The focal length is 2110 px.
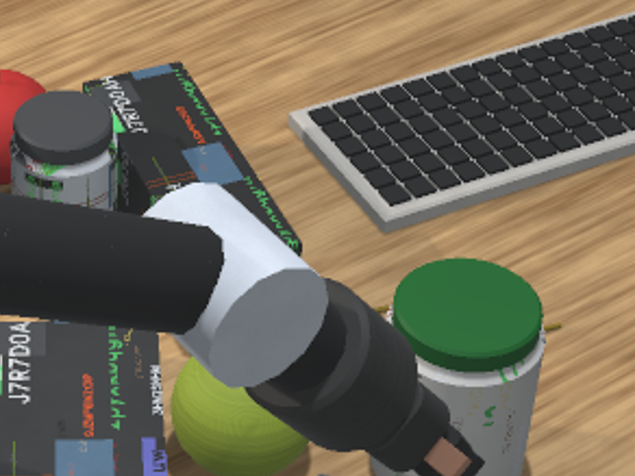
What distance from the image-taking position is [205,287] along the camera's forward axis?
32.05 inches

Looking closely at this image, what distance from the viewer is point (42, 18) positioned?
1559 mm

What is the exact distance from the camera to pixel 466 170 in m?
1.42

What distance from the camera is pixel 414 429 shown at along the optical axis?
946 millimetres
